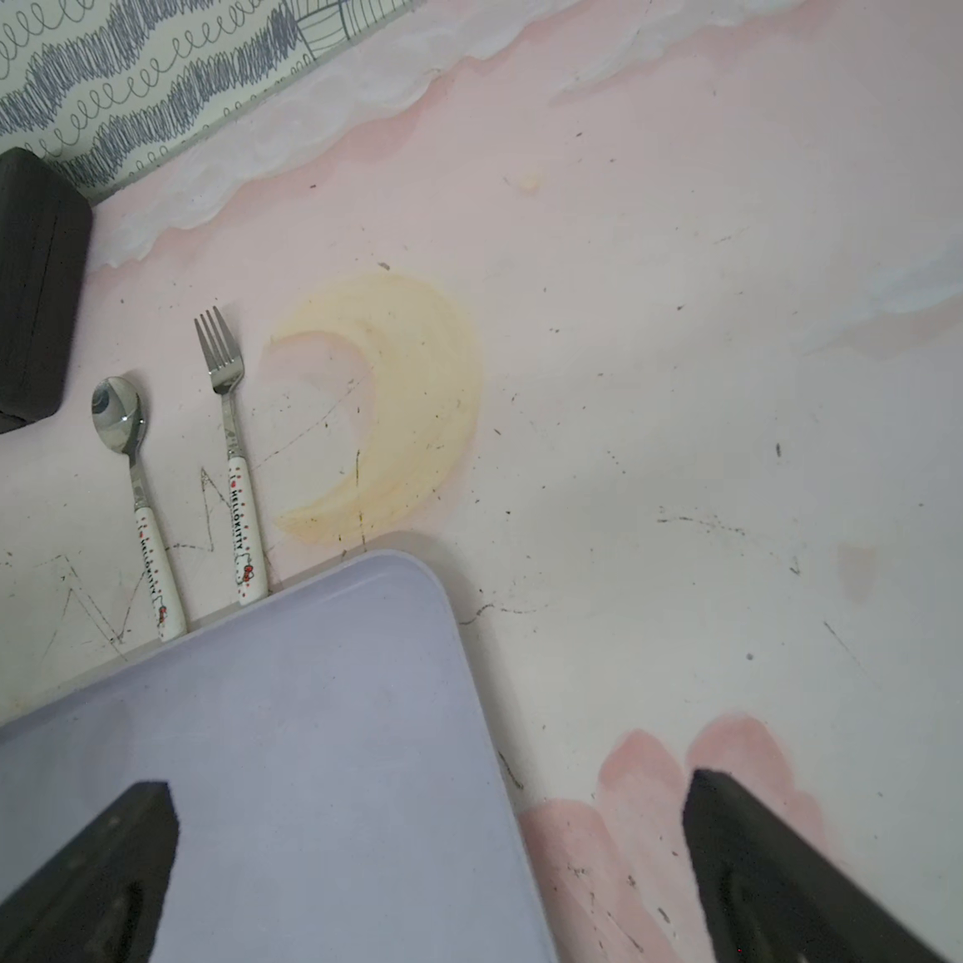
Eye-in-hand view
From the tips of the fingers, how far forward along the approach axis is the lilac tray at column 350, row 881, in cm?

about 7.7 cm

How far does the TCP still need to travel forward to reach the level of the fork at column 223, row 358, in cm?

about 29.0 cm

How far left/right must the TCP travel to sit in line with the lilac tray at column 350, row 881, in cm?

3.1 cm left

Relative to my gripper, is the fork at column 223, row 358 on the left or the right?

left

